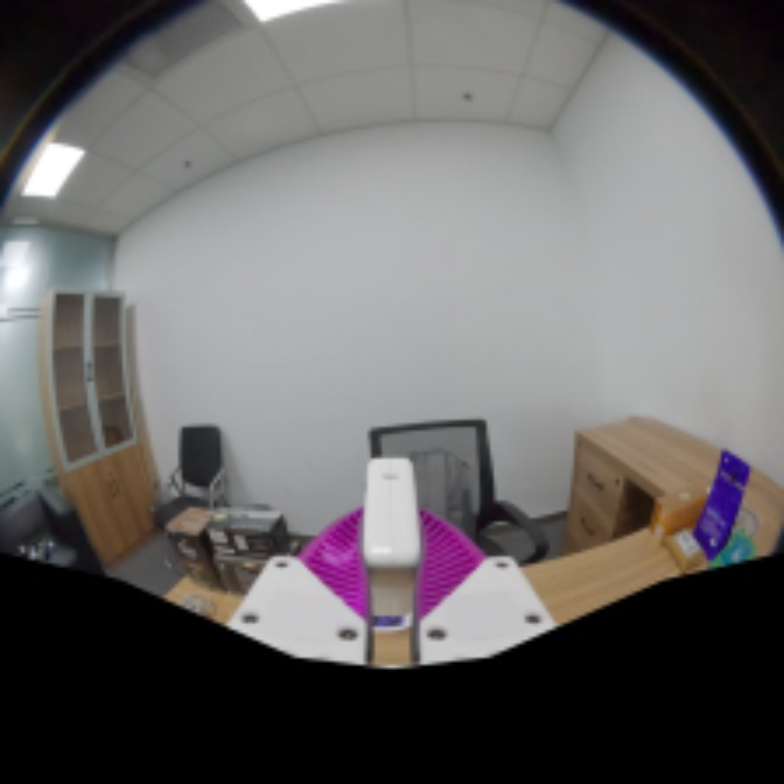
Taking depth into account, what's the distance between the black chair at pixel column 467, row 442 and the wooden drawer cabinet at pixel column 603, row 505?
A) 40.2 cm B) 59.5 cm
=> B
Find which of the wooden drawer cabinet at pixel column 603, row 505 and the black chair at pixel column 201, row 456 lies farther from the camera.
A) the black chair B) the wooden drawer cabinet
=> A
